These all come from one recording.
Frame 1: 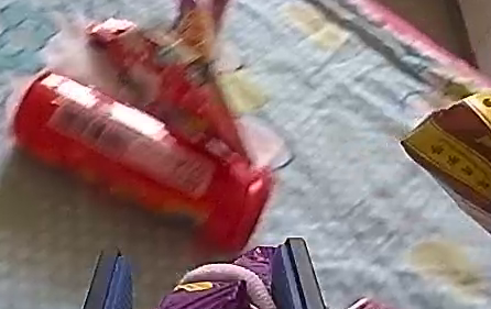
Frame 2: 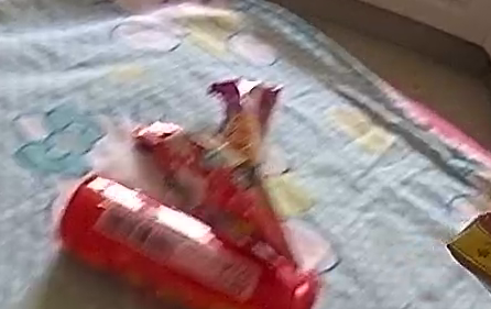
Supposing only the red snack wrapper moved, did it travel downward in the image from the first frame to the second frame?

yes

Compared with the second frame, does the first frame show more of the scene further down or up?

down

